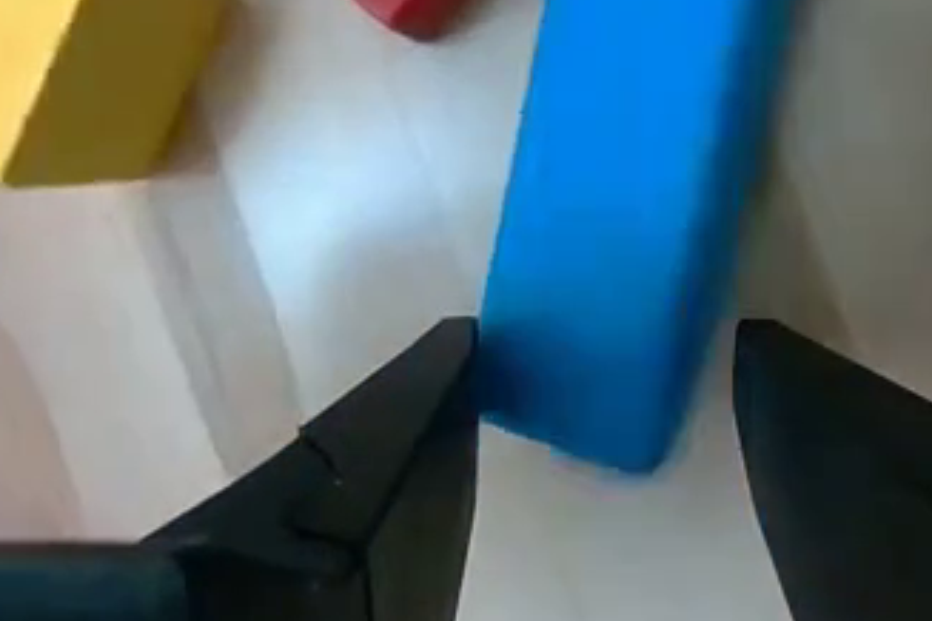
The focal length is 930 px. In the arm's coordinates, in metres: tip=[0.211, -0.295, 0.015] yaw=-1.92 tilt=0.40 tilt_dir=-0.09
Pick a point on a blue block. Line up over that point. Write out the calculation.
Blue block: pixel (645, 109)
Where the gripper would land: (598, 363)
Gap right in the image ≈ 0.005 m
Gap up in the image ≈ 0.027 m
Image right, in the arm's axes = (cos(yaw), sin(yaw)) = (cos(-1.92), sin(-1.92)) = (-0.342, -0.940)
Image up, in the arm's axes = (-sin(yaw), cos(yaw)) = (0.940, -0.342)
Move = gap right * image right + gap up * image up = 0.005 * (-0.342, -0.940) + 0.027 * (0.940, -0.342) = (0.024, -0.014) m
Target = tip + move = (0.211, -0.295) + (0.024, -0.014) = (0.235, -0.309) m
Length of the move = sqrt(0.024^2 + (-0.014)^2) = 0.028 m
Lined up before the move (within 0.02 m)? 0.028 >= 0.02, so no
